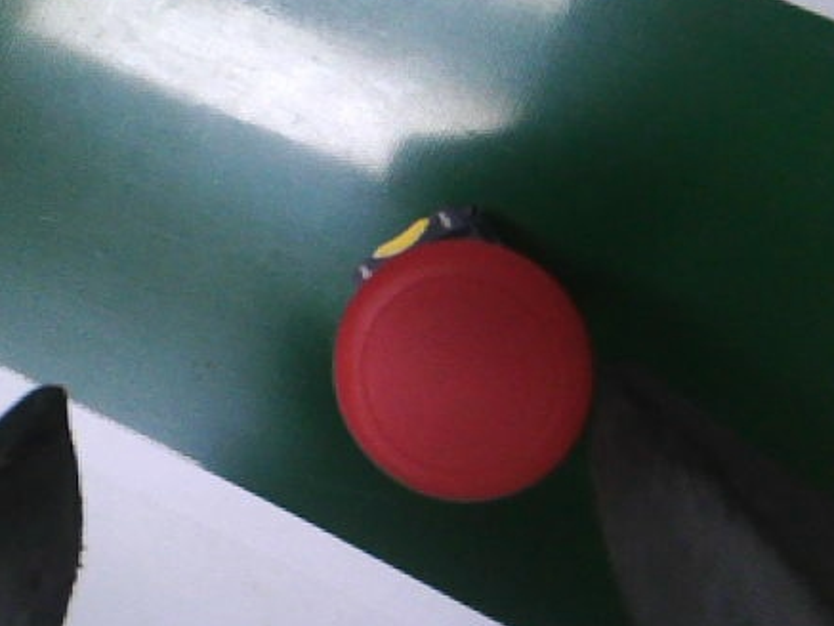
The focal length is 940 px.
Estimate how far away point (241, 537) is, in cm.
29.5
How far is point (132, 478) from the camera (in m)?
0.301
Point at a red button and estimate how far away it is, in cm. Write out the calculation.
Position in the image: (460, 344)
Opposite edges: (463, 241), (463, 500)
Apparent size = 500 - 241 = 259 px
True size ≈ 3.9 cm
Depth = focal length * true size / apparent size = 940 * 3.9 / 259 = 14.2 cm
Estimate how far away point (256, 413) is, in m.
0.220
